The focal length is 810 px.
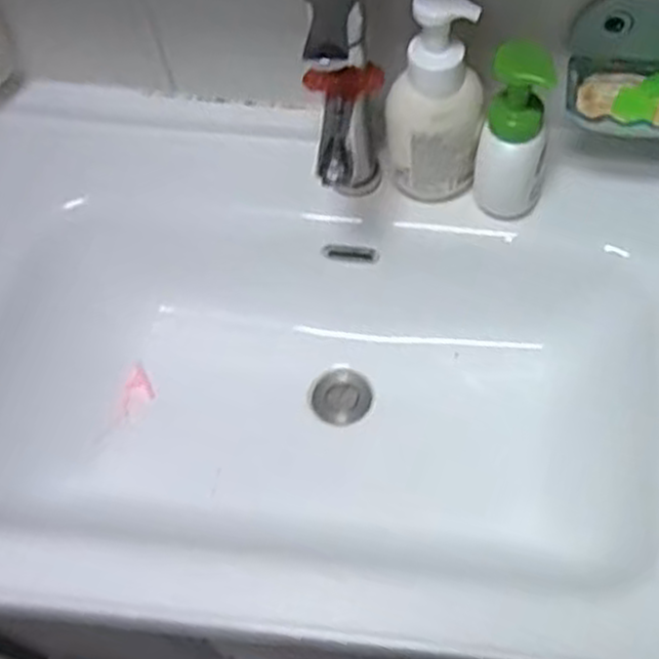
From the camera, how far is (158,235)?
83.3 centimetres

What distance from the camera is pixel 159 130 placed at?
83.8 cm

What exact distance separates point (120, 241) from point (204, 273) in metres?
0.09

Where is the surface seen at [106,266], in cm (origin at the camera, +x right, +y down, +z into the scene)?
(-21.1, -5.9, 82.2)

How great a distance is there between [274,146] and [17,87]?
0.28 meters

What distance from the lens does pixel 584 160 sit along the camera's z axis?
771 millimetres

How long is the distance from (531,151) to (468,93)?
7.5 centimetres

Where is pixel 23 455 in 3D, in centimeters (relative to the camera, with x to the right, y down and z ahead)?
(-28.0, 11.9, 78.8)

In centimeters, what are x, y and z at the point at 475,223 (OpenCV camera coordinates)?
(14.6, -10.4, 79.8)

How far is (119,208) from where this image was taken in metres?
0.82

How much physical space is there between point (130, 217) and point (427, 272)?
29.6cm

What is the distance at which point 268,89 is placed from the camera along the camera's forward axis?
2.774 ft

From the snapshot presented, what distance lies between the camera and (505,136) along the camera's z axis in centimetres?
69.7

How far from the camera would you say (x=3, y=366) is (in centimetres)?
78.4

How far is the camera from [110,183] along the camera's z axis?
0.82 metres

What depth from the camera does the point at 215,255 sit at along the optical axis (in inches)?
33.49
